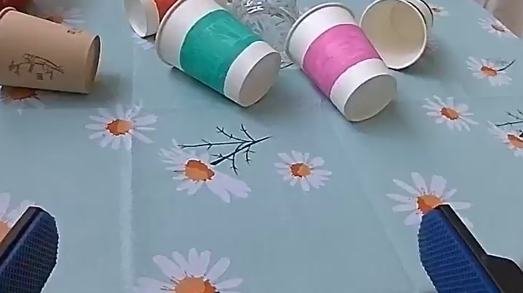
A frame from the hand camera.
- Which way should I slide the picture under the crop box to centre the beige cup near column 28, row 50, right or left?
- Right.
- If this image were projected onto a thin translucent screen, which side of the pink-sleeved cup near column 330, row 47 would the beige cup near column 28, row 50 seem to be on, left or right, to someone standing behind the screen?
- Right.
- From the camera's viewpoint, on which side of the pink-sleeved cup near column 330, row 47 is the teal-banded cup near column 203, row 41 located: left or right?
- Left.
